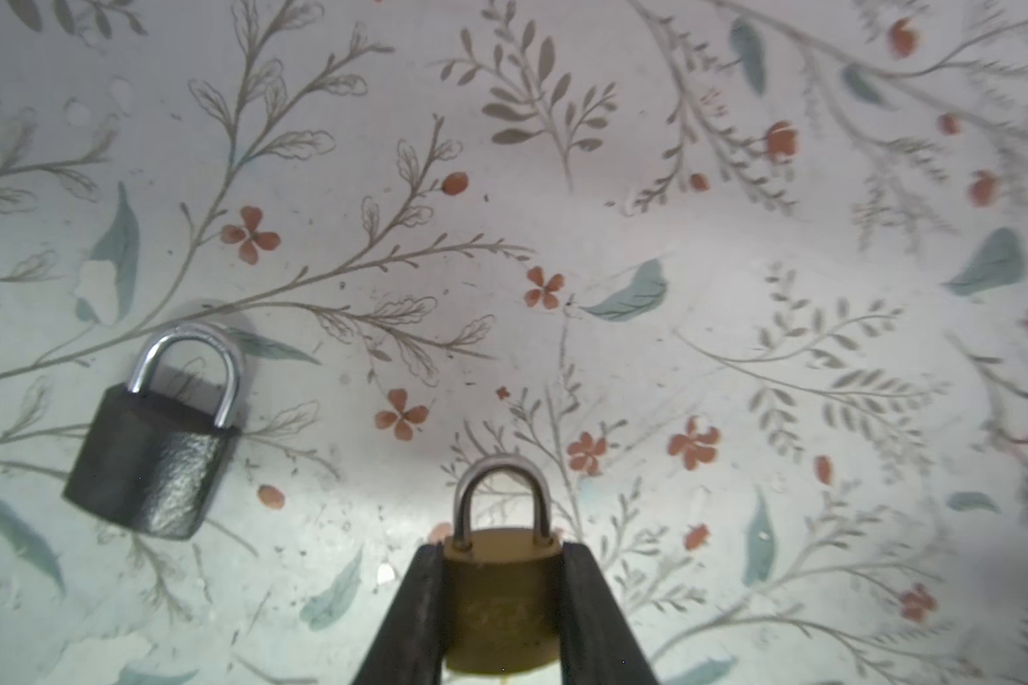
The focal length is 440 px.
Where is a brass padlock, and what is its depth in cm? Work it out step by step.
Position in the image: (502, 564)
Edge pixels: (443, 564), (561, 564)
Size in the image = 561 - 443 = 118 px
Real size ≈ 2.2 cm
Distance from the camera = focal length · real size / size in the image = 440 · 2.2 / 118 = 8.2 cm
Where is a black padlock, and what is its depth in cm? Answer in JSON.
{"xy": [151, 460], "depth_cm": 11.0}
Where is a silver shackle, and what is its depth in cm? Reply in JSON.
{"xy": [190, 331], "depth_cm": 11.8}
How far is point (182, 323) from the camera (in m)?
0.12
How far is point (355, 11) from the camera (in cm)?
12.2
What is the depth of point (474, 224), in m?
0.13
